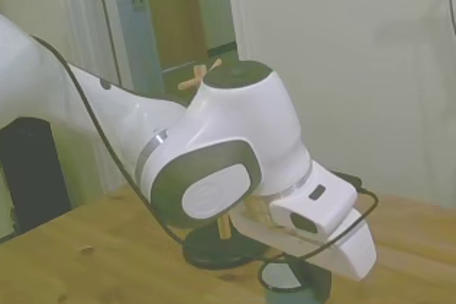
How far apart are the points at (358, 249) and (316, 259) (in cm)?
7.0
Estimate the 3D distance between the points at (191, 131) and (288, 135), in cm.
9.9
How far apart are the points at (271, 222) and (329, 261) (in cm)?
8.1
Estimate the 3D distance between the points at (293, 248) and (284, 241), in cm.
1.3
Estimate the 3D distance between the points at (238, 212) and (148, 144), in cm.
18.7
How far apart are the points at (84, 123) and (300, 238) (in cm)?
26.7
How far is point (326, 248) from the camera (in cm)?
61.8
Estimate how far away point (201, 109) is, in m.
0.546
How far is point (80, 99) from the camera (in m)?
0.569
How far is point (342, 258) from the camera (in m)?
0.608
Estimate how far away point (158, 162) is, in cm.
53.2
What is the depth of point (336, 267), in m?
0.626
